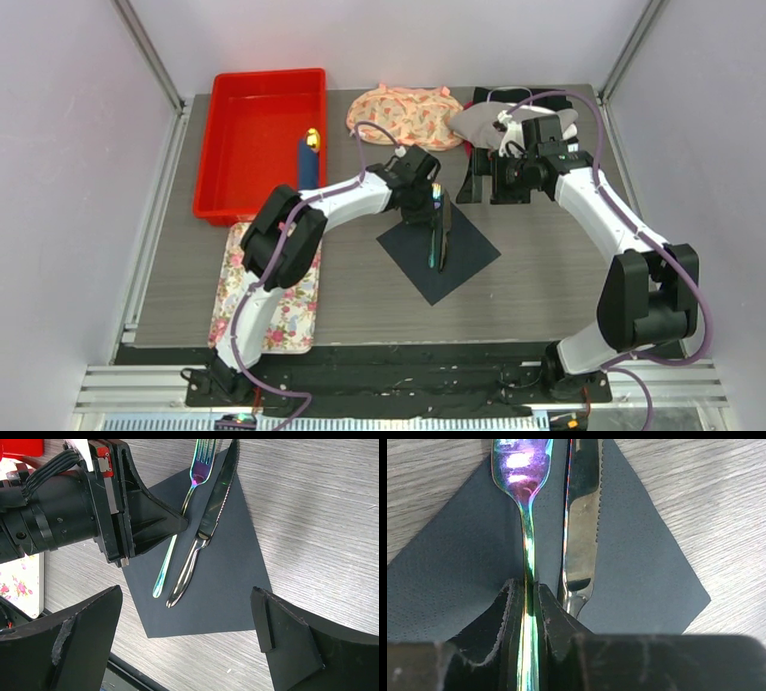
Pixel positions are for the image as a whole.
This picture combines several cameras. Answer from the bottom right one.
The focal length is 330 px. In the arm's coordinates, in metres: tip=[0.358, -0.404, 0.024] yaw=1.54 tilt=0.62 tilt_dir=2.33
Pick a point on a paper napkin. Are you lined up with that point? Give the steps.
Paper napkin: pixel (433, 581)
Going straight down, the gripper lands at: (521, 584)
Offset right in the image ≈ -0.039 m
Offset up in the image ≈ 0.012 m
Image right, in the arm's axes = (cos(yaw), sin(yaw)) = (cos(1.54), sin(1.54)) = (0.031, 1.000)
Image up, in the arm's axes = (-sin(yaw), cos(yaw)) = (-1.000, 0.031)
Move = offset right · image right + offset up · image up = -0.039 · (0.031, 1.000) + 0.012 · (-1.000, 0.031) = (-0.013, -0.039) m
Goal = tip + move = (0.358, -0.404) + (-0.013, -0.039) = (0.345, -0.443) m
Length of the move = √((-0.013)² + (-0.039)²) = 0.041 m
Lined up (within 0.02 m)? 0.041 ≥ 0.02, so no
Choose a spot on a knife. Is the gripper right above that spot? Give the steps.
Knife: pixel (582, 489)
Going straight down, the gripper lands at: (521, 584)
Offset right in the image ≈ 0.027 m
Offset up in the image ≈ 0.043 m
Image right, in the arm's axes = (cos(yaw), sin(yaw)) = (cos(1.54), sin(1.54)) = (0.031, 1.000)
Image up, in the arm's axes = (-sin(yaw), cos(yaw)) = (-1.000, 0.031)
Move = offset right · image right + offset up · image up = 0.027 · (0.031, 1.000) + 0.043 · (-1.000, 0.031) = (-0.042, 0.028) m
Goal = tip + move = (0.358, -0.404) + (-0.042, 0.028) = (0.316, -0.376) m
Length of the move = √((-0.042)² + 0.028²) = 0.050 m
Lined up (within 0.02 m)? 0.050 ≥ 0.02, so no
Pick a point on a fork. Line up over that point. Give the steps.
Fork: pixel (528, 473)
Going straight down, the gripper lands at: (521, 584)
Offset right in the image ≈ -0.001 m
Offset up in the image ≈ 0.054 m
Image right, in the arm's axes = (cos(yaw), sin(yaw)) = (cos(1.54), sin(1.54)) = (0.031, 1.000)
Image up, in the arm's axes = (-sin(yaw), cos(yaw)) = (-1.000, 0.031)
Move = offset right · image right + offset up · image up = -0.001 · (0.031, 1.000) + 0.054 · (-1.000, 0.031) = (-0.054, 0.001) m
Goal = tip + move = (0.358, -0.404) + (-0.054, 0.001) = (0.304, -0.403) m
Length of the move = √((-0.054)² + 0.001²) = 0.054 m
Already lined up (within 0.02 m)? 0.054 ≥ 0.02, so no
